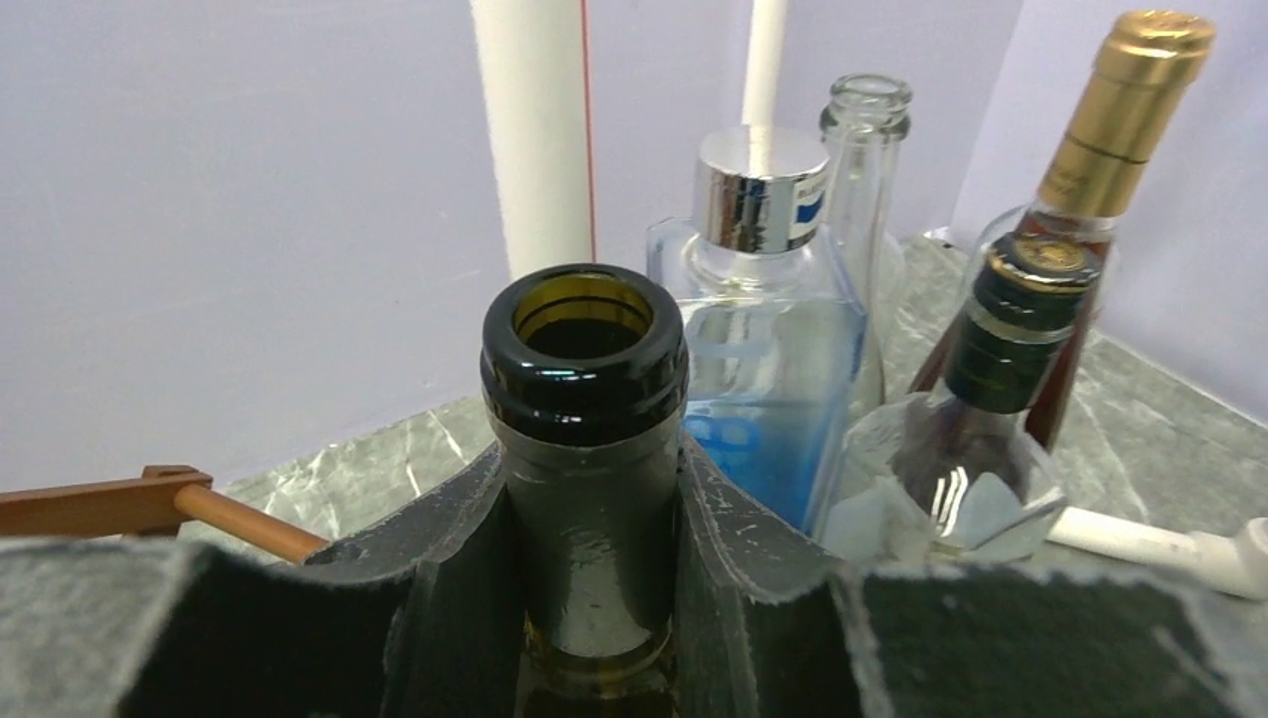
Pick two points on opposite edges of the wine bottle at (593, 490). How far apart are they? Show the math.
Actual size ~ 2.7 cm
Edge pixels: (509, 490), (675, 490)
Apparent size = 675 - 509 = 166 px
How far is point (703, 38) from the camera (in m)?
0.467
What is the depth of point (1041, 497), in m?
0.226
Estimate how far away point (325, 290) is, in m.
0.441
